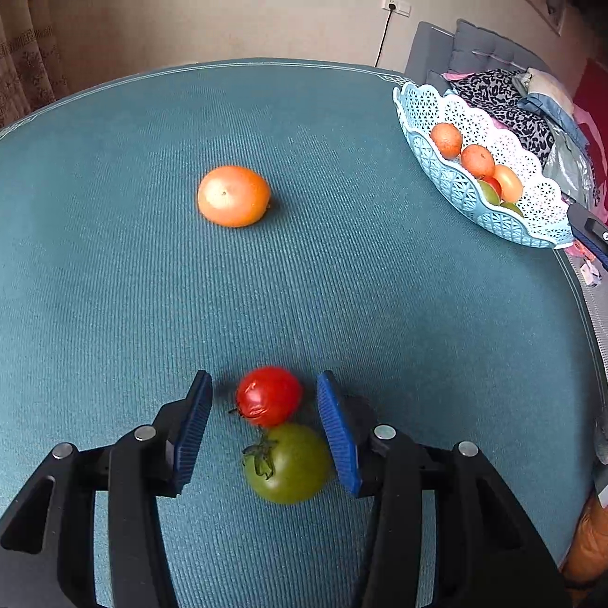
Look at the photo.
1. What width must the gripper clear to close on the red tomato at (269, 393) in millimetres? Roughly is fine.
25 millimeters
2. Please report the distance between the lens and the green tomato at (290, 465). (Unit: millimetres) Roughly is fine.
93 millimeters
